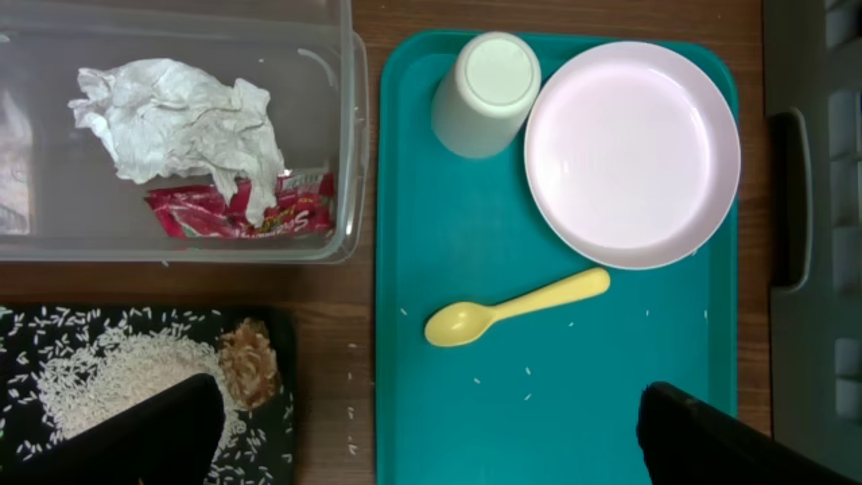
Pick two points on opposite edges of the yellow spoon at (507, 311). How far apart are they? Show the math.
Actual span ~ 15.5 cm
Edges: (426, 332), (607, 286)
Span in the image = sqrt((607 - 426)**2 + (332 - 286)**2) = 187 px
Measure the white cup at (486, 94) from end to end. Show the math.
Actual span ~ 9.7 cm
Edges: (452, 149), (521, 40)
Span in the image = sqrt((521 - 452)**2 + (149 - 40)**2) = 129 px
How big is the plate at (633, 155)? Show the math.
Actual span ~ 18.8 cm
Edges: (632, 42), (632, 268)
Span in the image = 268 - 42 = 226 px
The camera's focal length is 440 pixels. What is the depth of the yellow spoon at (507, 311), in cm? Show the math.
Depth = focal length * actual span / span in the image = 440 * 15.5 / 187 = 36.5 cm
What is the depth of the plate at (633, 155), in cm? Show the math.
Depth = focal length * actual span / span in the image = 440 * 18.8 / 226 = 36.6 cm
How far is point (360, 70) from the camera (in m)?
0.355
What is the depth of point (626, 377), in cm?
37.5
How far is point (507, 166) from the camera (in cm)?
36.8
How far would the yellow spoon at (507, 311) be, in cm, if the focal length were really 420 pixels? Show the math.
Depth = focal length * actual span / span in the image = 420 * 15.5 / 187 = 34.8 cm
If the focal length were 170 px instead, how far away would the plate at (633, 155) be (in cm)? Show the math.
Depth = focal length * actual span / span in the image = 170 * 18.8 / 226 = 14.1 cm
